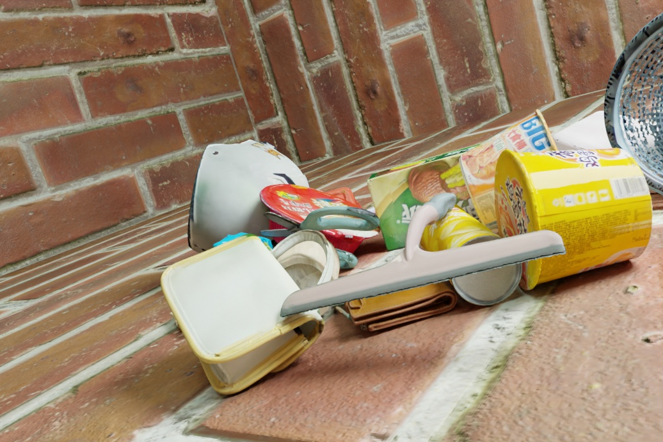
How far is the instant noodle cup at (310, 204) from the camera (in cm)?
90.7
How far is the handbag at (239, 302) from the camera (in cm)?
60.1
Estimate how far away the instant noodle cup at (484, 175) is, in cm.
74.1
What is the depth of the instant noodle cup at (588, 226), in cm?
56.9
